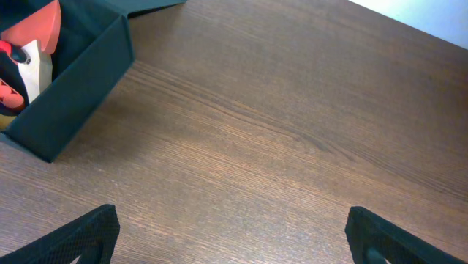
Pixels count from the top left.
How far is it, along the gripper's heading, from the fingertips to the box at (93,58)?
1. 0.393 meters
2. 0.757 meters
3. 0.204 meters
3. 0.204 meters
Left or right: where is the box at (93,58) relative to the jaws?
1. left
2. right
1. left
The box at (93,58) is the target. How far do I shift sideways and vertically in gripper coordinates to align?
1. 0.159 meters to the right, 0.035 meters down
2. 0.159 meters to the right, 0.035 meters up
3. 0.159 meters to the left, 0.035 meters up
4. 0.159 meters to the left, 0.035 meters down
3. 0.159 meters to the left, 0.035 meters up
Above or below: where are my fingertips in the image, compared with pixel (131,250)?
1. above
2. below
1. above
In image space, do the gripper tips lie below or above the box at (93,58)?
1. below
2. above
1. below
